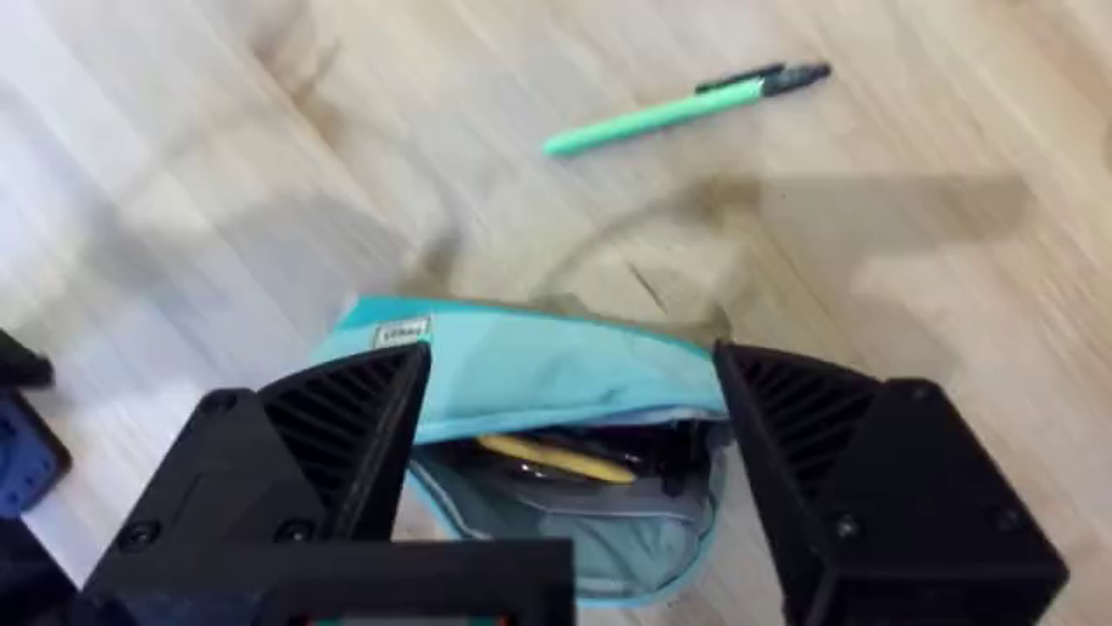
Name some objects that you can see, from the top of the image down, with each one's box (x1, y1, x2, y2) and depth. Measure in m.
green pen: [544, 64, 831, 156]; 0.312 m
light blue pencil case: [314, 297, 730, 607]; 0.298 m

